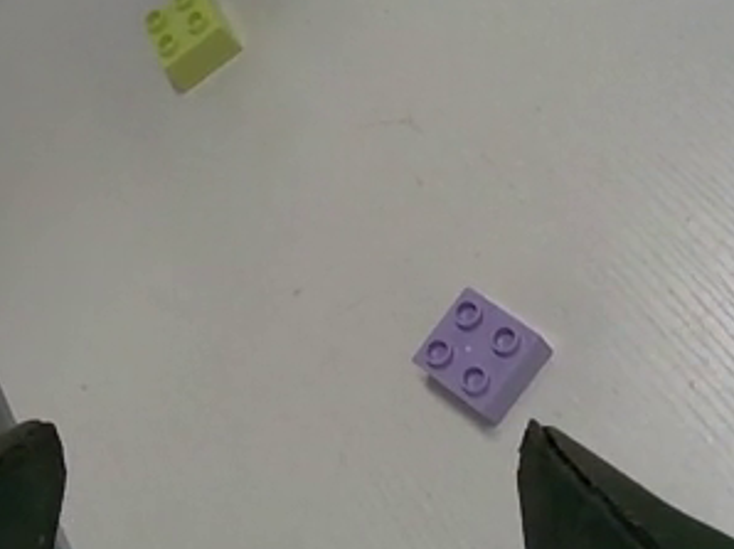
Operator: So how far away from us is the small lavender studded brick at [481, 350] in this picture, in centimeters?
Robot: 31.5cm
Operator: How wide is the small lavender studded brick at [481, 350] where the fingers would close on it, in centimeters?
Robot: 3.5cm
Operator: Measure how far the small lavender studded brick at [481, 350] and the pale yellow-green plastic brick at [195, 43] are from each other. I need it in centimeters.
Robot: 19.3cm
Operator: What's the distance from my viewpoint to the pale yellow-green plastic brick at [195, 43], in centimeters?
Robot: 40.9cm
Operator: Planning a pinch grasp: is the pale yellow-green plastic brick at [195, 43] narrower than the 2cm finger gap?
Robot: no
